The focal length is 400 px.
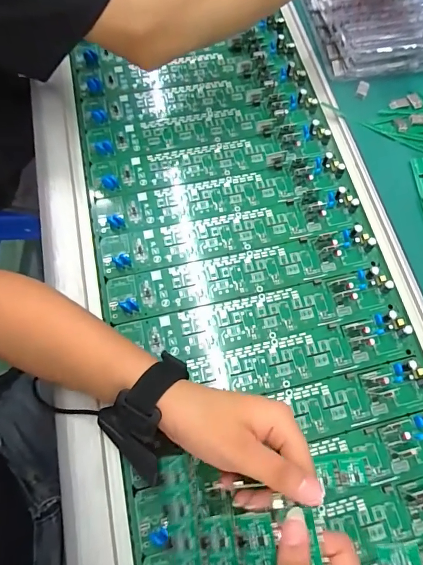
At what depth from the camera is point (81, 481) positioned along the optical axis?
13.72 inches

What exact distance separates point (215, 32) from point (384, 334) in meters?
0.362

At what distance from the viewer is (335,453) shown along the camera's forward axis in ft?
1.133

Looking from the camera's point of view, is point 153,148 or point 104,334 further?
point 153,148

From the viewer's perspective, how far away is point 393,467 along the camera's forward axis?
0.341 metres

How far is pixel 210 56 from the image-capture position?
1.694ft

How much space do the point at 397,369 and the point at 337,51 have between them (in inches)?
15.35

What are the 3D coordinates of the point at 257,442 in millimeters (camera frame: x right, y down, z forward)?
(30, 100, 254)

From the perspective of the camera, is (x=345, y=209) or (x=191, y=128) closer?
(x=345, y=209)

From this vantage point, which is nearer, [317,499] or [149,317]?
[317,499]

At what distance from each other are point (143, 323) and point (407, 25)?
18.98 inches

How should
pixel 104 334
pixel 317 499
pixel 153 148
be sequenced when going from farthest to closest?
pixel 153 148, pixel 104 334, pixel 317 499

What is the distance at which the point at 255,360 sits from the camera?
0.377 m

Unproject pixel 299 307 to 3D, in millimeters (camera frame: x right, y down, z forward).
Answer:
(89, 23, 395)

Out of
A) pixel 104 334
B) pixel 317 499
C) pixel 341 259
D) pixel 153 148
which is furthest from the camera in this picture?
pixel 153 148

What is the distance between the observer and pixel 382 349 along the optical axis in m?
0.378

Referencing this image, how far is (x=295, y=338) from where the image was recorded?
0.384m

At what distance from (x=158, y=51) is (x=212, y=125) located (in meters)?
0.100

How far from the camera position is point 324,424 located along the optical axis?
0.355 m

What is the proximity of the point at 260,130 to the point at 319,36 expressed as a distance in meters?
0.166

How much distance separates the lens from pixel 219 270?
1.343 feet

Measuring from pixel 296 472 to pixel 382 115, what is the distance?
16.30 inches

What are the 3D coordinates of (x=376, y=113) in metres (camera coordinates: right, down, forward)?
(0.199, -0.203, 0.463)
